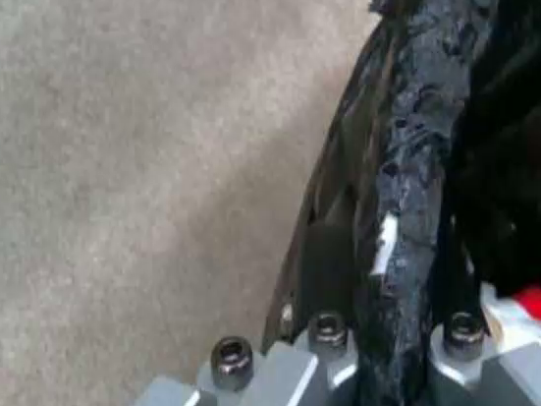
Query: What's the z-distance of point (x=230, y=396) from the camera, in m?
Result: Approximately 0.092 meters
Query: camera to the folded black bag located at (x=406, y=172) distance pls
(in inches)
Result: Approximately 3.9 inches
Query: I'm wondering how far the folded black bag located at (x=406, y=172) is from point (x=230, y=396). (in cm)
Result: Approximately 4.9 centimeters
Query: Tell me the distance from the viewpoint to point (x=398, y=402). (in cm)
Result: Approximately 8.9 centimeters
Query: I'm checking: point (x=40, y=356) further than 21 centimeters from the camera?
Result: Yes
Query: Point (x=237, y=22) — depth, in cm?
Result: Approximately 35.6 centimeters
